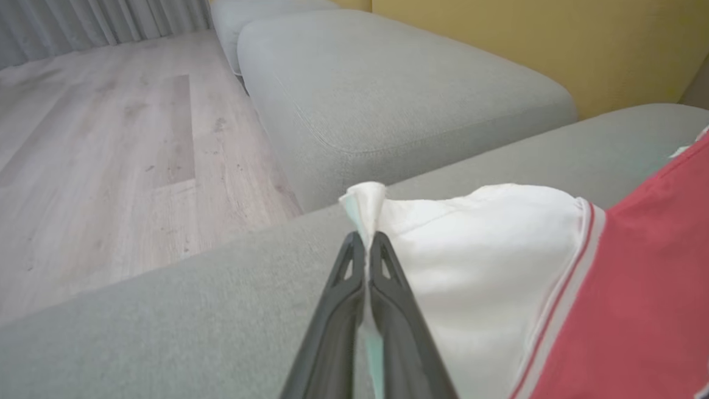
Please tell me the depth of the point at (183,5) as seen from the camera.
107.2 inches

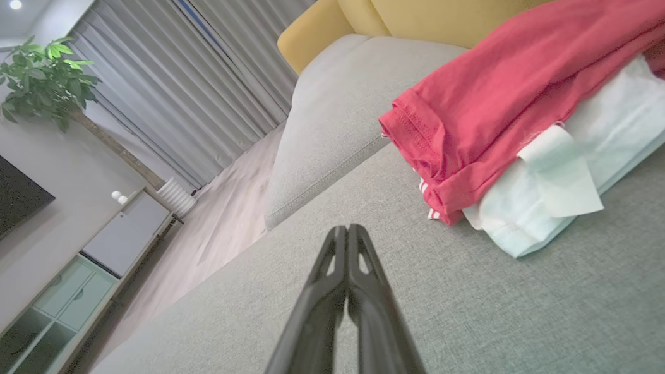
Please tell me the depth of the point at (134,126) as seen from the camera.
145.9 inches

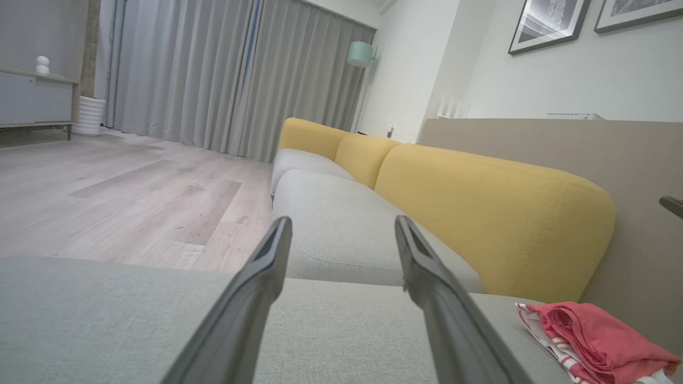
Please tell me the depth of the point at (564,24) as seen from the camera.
48.2 inches

